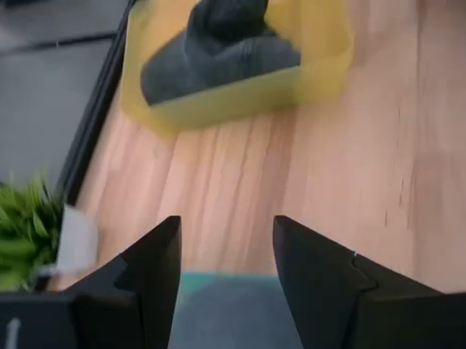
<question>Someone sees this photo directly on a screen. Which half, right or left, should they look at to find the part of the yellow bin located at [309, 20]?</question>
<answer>right</answer>
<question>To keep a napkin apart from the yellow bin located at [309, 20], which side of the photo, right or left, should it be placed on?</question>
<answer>left</answer>
